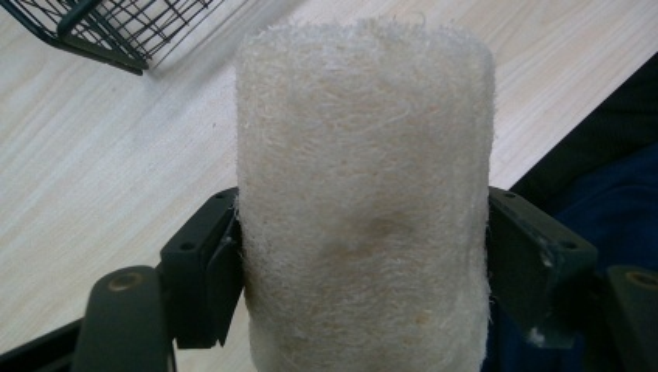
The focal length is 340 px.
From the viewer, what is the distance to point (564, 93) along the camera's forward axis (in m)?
0.222

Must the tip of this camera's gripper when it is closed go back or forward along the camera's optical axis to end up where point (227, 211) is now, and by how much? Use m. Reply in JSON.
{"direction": "back", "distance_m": 0.030}

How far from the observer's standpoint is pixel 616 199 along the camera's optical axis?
0.278m

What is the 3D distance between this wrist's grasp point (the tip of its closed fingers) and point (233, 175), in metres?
0.110

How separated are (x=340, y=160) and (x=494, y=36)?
0.197 meters

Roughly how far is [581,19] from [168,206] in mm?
283

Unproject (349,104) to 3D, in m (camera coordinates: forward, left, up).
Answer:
(0.061, -0.004, 0.015)

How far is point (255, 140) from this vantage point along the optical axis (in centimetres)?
6.8

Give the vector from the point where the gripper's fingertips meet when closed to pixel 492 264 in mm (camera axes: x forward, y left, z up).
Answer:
(-29, -32, -12)

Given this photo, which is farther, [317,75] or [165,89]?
[165,89]

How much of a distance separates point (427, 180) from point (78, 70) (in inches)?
7.75

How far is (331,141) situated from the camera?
0.063 meters

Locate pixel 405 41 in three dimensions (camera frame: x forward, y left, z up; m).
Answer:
(0.060, -0.014, 0.026)

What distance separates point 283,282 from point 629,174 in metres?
0.336

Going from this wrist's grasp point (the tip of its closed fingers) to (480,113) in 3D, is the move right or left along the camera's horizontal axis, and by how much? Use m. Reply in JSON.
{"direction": "right", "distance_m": 0.021}

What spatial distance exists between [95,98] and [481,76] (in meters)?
0.195

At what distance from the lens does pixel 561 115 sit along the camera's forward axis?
225 millimetres

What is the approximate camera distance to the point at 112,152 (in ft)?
0.614

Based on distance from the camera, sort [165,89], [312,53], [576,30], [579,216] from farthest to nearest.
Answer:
[579,216] > [576,30] > [165,89] > [312,53]

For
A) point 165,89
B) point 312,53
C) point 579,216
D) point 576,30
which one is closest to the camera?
point 312,53

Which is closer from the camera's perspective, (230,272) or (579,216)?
(230,272)

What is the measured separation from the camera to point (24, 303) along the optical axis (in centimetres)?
19.6

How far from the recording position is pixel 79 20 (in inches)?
4.01

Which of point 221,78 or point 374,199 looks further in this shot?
point 221,78

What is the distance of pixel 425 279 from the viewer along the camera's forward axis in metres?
0.070

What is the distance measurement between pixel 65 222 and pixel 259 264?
17.7cm

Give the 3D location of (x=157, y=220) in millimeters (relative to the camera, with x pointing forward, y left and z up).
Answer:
(198, 102, -20)
